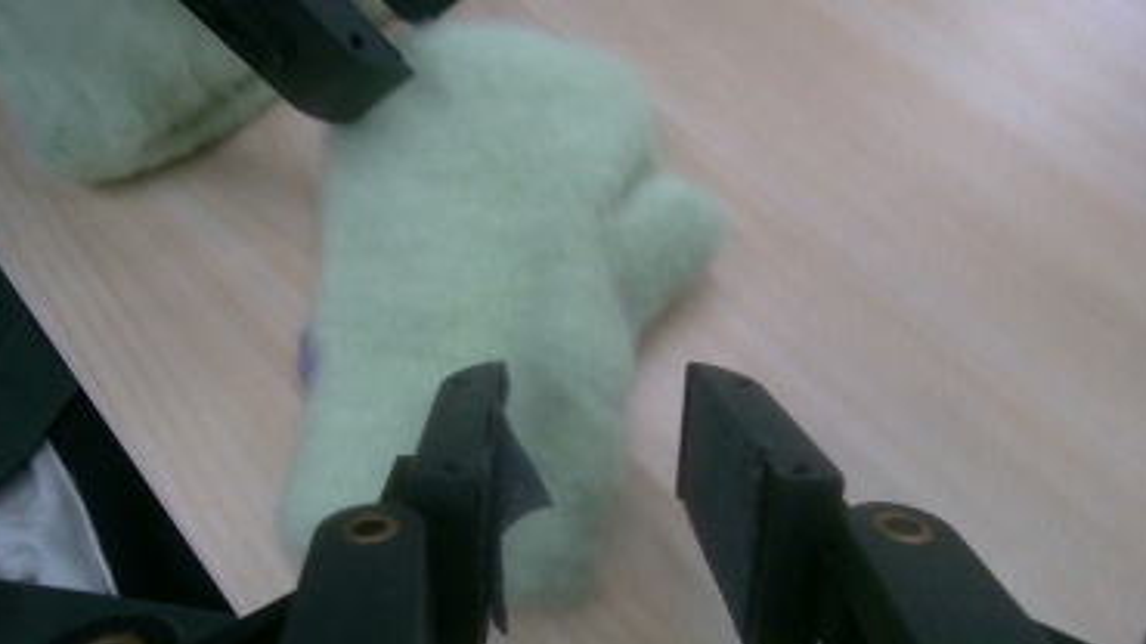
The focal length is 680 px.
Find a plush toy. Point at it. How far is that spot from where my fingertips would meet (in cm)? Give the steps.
Where the fingertips would meet: pixel (584, 410), depth ≈ 11.2 cm
Plush toy: pixel (515, 236), depth ≈ 13.3 cm
Forward = object depth − fingertip depth = 13.3 − 11.2 = 2.1 cm
Right of the fingertips ≈ -1.2 cm
Down from the fingertips ≈ -3.3 cm
Total distance = √(forward² + right² + down²) = √(2.1² + (-1.2)² + (-3.3)²) = 4.1 cm
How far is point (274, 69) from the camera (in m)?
0.123
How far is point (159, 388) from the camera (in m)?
0.144
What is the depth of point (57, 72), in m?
0.149
